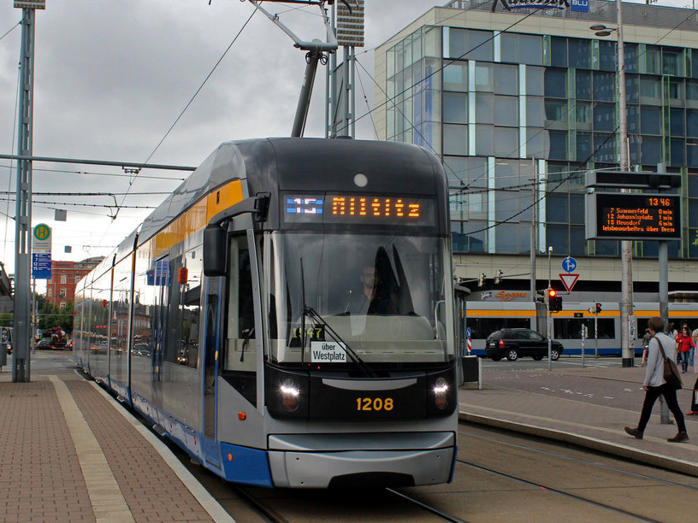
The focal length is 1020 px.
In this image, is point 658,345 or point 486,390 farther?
point 486,390

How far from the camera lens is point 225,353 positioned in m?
8.61

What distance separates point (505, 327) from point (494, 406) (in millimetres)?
28176

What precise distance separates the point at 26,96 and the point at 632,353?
21.6 meters

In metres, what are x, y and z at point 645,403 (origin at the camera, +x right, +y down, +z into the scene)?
(3.85, 1.85, 13.16)

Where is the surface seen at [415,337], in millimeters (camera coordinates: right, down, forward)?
(527, 608, 8080)

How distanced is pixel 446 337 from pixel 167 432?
15.8 ft

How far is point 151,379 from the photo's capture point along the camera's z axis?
12906 mm

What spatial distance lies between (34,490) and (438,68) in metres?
46.6

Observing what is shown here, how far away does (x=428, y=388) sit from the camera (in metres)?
8.02

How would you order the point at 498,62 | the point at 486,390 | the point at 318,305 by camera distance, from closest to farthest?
the point at 318,305 → the point at 486,390 → the point at 498,62

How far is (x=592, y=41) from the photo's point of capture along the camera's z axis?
188 feet

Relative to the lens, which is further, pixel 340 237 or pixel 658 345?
pixel 658 345

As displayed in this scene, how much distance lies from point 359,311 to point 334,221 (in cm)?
78

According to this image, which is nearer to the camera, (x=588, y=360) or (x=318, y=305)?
(x=318, y=305)

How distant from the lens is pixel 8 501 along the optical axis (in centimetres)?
840

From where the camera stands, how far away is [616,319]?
48541 millimetres

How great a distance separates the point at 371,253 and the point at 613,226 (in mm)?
20498

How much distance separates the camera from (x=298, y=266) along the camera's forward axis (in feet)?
26.4

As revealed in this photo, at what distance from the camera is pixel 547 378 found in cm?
3001

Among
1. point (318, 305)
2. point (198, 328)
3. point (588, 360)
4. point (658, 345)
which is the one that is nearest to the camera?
point (318, 305)

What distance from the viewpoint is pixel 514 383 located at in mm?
27510

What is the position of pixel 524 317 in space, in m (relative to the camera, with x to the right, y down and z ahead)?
(8.20, 2.61, 47.34)
